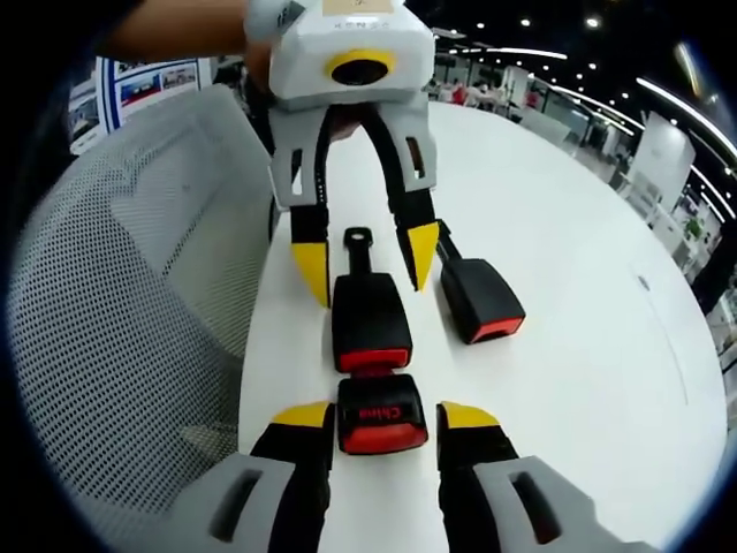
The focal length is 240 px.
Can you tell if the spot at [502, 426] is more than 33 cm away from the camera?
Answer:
Nope
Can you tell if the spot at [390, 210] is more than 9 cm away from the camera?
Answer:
Yep
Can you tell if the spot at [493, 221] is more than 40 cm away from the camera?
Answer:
Nope
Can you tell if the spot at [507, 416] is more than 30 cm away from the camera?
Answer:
Nope
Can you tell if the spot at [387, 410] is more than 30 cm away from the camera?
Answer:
Nope
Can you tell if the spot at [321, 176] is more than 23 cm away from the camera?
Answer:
Nope
